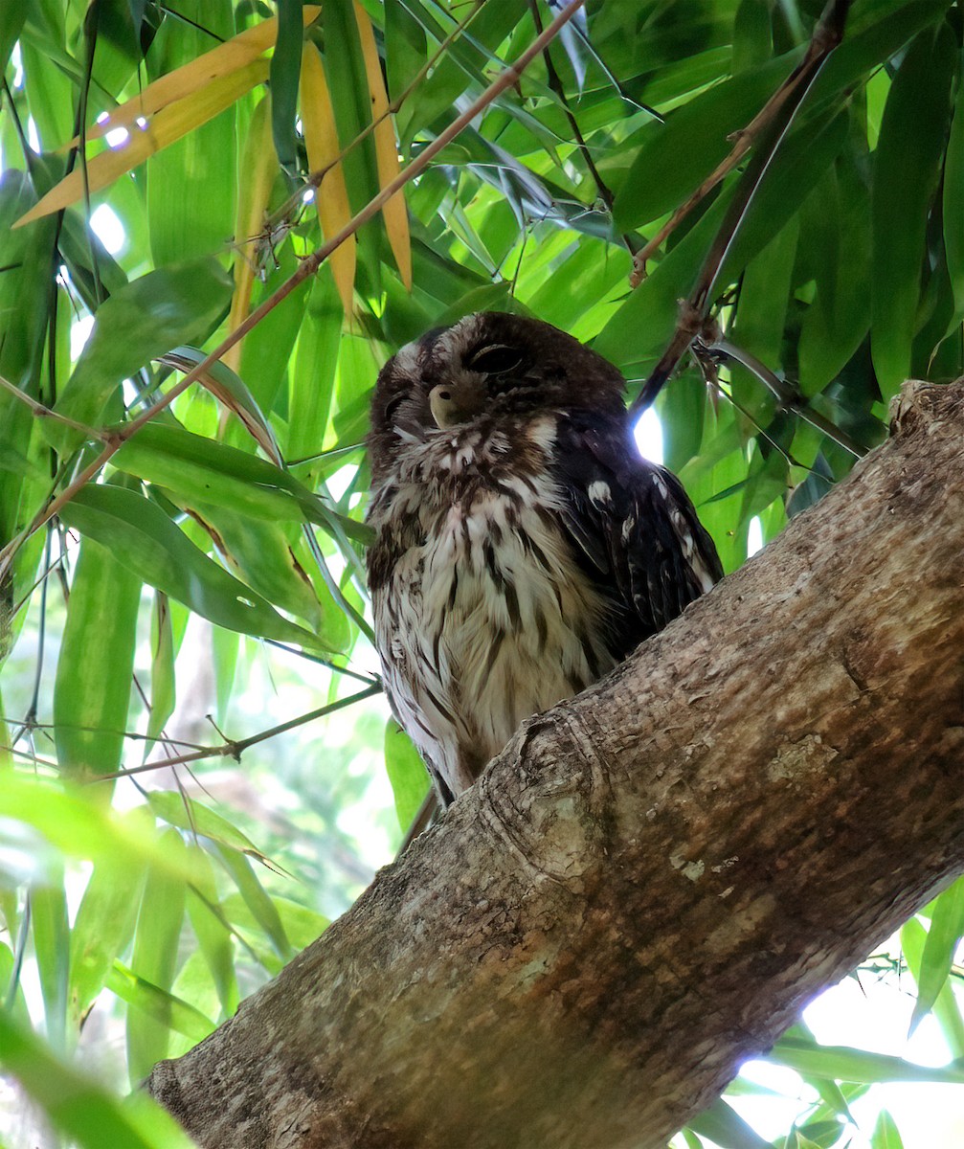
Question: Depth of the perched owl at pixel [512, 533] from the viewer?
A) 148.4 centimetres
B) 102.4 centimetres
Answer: B)

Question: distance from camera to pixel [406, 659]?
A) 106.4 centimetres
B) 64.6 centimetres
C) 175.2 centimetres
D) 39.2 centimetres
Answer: A)

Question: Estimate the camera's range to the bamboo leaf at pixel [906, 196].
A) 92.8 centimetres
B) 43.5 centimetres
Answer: A)

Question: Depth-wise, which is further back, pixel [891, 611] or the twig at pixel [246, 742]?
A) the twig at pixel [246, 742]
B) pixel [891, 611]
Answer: A)

